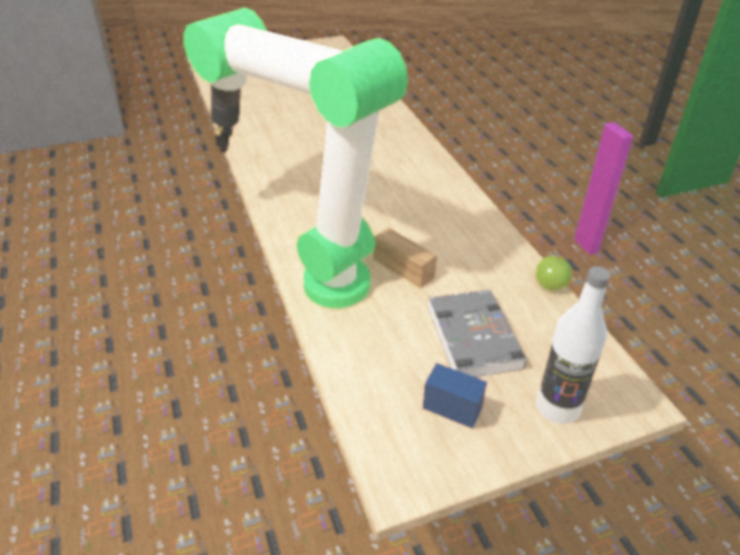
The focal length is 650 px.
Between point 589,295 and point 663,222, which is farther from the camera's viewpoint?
point 663,222

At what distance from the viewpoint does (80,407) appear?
197.0cm

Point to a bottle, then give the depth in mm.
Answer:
(574,353), 986 mm

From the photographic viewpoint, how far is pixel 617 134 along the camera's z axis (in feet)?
7.29

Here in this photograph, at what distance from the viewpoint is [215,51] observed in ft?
3.71

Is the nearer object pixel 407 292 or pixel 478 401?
pixel 478 401

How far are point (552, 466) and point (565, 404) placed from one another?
10.0cm

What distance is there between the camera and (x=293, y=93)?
201.6 centimetres

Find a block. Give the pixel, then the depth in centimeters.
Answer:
(404, 258), 132.9 centimeters

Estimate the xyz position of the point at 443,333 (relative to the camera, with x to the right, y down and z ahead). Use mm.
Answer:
(136, 104, 1209)

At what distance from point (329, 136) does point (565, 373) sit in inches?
21.01

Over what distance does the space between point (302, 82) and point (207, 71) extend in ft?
0.80

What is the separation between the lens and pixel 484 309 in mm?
1260

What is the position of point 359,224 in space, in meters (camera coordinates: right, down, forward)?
(-0.019, -0.100, 1.225)

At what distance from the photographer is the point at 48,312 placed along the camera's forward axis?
227.1 centimetres

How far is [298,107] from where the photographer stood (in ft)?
6.38

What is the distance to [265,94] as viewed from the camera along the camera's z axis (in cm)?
200.5

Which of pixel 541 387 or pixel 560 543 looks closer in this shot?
pixel 541 387

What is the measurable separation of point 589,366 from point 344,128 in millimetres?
530

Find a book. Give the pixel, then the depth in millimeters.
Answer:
(475, 333), 1210 millimeters
